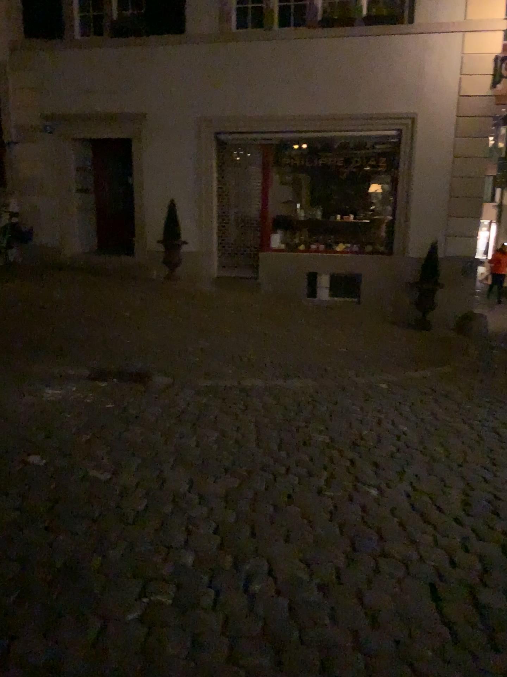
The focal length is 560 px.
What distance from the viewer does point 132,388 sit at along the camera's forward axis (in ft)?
15.2

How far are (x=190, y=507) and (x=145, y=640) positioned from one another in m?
0.92

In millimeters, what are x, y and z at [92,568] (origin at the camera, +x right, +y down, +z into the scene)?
(-625, 927, 2189)

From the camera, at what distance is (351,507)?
2914mm

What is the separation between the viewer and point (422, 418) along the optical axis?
15.0ft

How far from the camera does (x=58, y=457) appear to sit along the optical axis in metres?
3.21

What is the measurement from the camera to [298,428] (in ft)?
13.4

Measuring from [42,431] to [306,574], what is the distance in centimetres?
206

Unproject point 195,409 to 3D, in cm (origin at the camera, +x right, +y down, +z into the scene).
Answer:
(-44, 60, 428)

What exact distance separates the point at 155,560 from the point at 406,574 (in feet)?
3.47

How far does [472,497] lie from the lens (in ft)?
10.4

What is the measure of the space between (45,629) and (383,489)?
1.94 meters

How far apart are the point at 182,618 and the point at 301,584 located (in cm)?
51

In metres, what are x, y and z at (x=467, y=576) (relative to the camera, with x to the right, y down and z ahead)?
(0.92, 1.05, 2.40)

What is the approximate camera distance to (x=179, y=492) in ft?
9.57

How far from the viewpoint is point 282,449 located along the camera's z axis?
3.64 m

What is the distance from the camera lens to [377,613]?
2.10 metres
